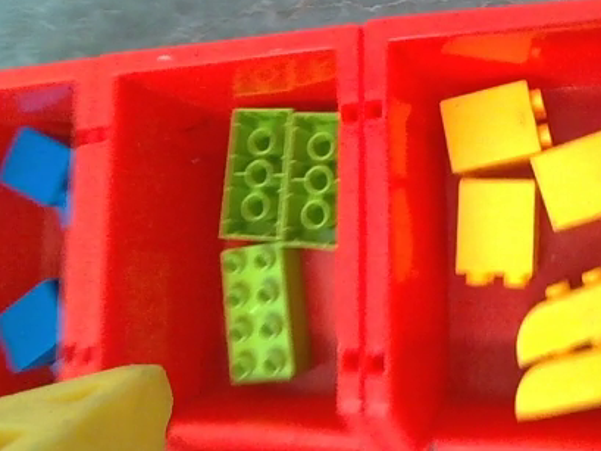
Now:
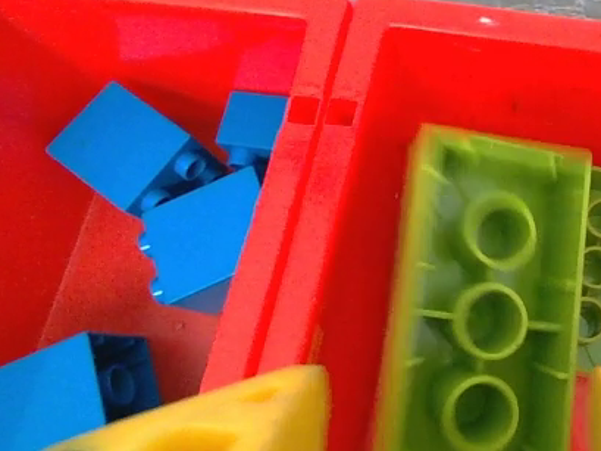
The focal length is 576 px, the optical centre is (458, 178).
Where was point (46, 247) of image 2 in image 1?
[21, 236]
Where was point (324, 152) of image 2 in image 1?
[95, 159]
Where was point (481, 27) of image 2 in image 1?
[161, 63]
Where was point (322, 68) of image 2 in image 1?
[87, 109]
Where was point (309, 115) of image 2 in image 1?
[87, 139]
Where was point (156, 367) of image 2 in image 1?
hidden
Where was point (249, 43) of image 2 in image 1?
[64, 95]
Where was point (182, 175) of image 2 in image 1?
hidden
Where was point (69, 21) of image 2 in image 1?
out of view
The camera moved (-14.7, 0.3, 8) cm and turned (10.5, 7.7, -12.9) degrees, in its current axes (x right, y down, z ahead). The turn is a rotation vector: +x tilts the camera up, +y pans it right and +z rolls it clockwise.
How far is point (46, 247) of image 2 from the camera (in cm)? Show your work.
Match in image 1: (21, 236)
Lens distortion: too large to triangulate
Depth ≈ 19.0 cm
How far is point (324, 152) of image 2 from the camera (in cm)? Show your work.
Match in image 1: (95, 159)
Lens distortion: small
With the camera's turn undone = (95, 159) rotated by (-10.5, -7.7, 12.9) degrees = (-19, 169)
Parallax in x = -19 - 324 = -343 px
Pixels from centre = -19 - 458 = -477 px
Depth = (focal length × move right - pixels from centre × move ahead) / parallax = (576 × (-14.7) - (-477) × 8) / (-343) = (-8467.2 - (-3816)) / (-343) = -4651.2 / (-343) = 13.6 cm
